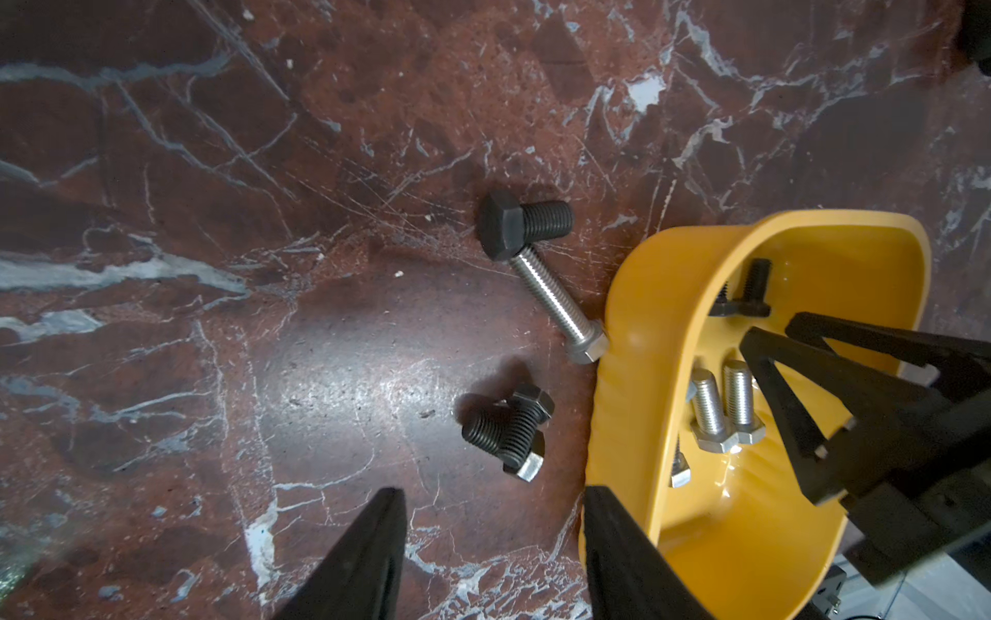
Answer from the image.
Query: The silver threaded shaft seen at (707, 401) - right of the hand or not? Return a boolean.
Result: true
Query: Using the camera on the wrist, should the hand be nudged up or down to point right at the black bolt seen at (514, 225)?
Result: up
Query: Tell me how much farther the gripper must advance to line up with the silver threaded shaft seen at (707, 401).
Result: about 10.5 cm
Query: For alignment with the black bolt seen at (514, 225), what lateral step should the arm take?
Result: 0.8 cm right
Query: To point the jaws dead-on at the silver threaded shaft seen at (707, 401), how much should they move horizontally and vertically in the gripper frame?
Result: 13.2 cm right, then 5.7 cm down
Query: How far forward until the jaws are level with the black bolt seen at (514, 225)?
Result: about 7.3 cm
